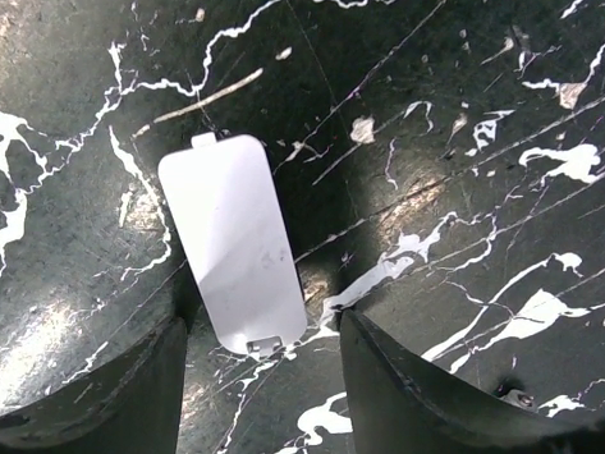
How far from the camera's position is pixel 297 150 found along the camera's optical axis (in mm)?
127

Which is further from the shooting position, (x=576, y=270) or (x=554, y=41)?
(x=576, y=270)

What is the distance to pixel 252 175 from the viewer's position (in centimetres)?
12.7

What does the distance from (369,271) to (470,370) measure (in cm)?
5.2

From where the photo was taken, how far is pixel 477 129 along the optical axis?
0.127 metres

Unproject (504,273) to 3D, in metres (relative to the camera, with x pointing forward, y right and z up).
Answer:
(0.147, 0.058, -0.013)

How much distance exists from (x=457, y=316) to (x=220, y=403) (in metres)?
0.082

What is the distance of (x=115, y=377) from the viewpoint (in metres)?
0.089

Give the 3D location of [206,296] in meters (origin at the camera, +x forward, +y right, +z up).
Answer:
(0.139, -0.027, -0.019)

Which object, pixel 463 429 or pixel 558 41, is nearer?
pixel 463 429

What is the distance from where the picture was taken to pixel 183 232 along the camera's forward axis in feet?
0.431

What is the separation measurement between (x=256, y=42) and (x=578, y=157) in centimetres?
8.6

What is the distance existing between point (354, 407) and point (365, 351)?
0.065 feet

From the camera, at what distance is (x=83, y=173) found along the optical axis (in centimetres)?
12.6

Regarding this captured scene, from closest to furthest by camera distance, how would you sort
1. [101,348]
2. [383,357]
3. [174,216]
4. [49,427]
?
1. [49,427]
2. [383,357]
3. [174,216]
4. [101,348]

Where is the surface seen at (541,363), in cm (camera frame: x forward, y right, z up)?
(16.3, 7.7, -4.4)

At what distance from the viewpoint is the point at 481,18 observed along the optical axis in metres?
0.116

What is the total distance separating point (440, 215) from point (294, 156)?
0.043m

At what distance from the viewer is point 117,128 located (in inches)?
4.78

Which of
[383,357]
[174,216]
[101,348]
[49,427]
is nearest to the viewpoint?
[49,427]

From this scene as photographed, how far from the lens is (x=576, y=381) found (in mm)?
168

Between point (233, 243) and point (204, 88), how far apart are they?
40 millimetres

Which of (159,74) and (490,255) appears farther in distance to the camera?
(490,255)
